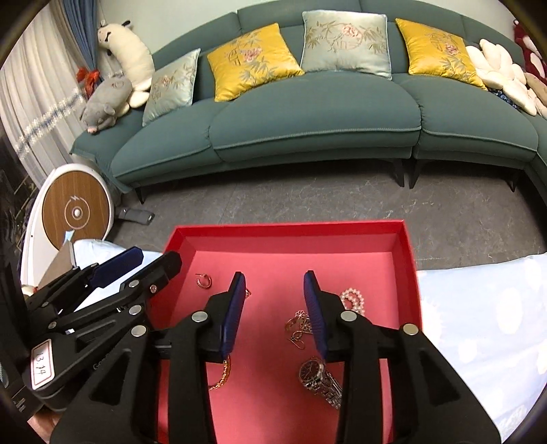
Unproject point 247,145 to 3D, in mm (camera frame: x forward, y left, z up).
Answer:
(643, 84, 246)

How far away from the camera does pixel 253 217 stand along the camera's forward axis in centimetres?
83.2

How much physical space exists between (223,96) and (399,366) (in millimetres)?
1024

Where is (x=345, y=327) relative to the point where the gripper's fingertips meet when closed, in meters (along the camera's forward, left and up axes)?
(-0.059, -0.027, -0.004)

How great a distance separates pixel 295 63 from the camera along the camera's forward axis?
75.3 cm

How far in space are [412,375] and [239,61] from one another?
108.0 centimetres

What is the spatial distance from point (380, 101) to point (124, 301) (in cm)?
69.8

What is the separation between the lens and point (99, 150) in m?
0.816

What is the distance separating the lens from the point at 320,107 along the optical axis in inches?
21.47

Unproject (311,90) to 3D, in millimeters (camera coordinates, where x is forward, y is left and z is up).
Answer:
(606, -128, 444)

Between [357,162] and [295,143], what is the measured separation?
1.407ft

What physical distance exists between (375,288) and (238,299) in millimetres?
137

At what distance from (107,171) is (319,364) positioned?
1.294m

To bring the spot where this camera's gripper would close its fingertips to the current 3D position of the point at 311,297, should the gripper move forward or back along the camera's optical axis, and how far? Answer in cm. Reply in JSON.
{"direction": "back", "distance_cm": 2.9}

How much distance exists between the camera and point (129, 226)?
1.048m

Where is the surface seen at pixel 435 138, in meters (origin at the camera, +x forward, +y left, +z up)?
(0.466, -0.497, 0.256)

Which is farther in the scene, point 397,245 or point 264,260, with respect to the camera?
point 264,260

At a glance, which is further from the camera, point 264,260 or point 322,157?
point 322,157

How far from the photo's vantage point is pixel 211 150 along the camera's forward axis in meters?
0.698

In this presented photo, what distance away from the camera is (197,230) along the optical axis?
219mm

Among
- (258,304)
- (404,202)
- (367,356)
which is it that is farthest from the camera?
(404,202)

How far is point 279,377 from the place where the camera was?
0.467 ft

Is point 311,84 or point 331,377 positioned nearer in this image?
point 331,377

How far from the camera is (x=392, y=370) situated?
5.7 cm

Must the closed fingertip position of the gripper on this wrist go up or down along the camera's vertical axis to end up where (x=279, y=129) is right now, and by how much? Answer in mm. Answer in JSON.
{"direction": "up", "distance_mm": 313}

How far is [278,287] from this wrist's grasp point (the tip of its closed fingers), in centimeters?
7.7

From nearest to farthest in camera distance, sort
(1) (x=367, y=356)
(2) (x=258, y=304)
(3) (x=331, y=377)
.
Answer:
(1) (x=367, y=356) → (3) (x=331, y=377) → (2) (x=258, y=304)
